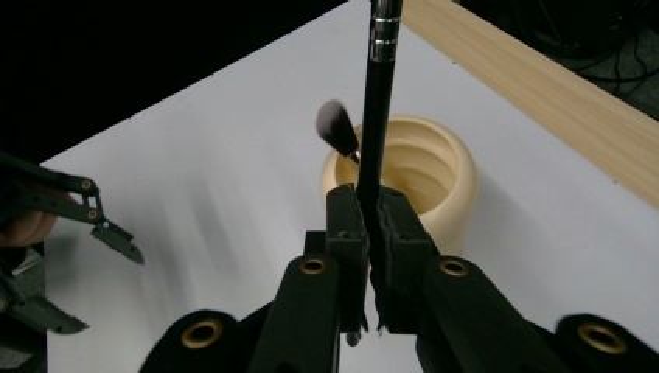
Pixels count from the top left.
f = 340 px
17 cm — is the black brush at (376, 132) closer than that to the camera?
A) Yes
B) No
A
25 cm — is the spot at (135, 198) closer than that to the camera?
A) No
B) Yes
A
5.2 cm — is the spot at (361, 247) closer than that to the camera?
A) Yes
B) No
B
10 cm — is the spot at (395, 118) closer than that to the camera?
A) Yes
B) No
B
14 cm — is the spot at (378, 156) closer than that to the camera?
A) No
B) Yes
B
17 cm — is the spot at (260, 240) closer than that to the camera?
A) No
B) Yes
A
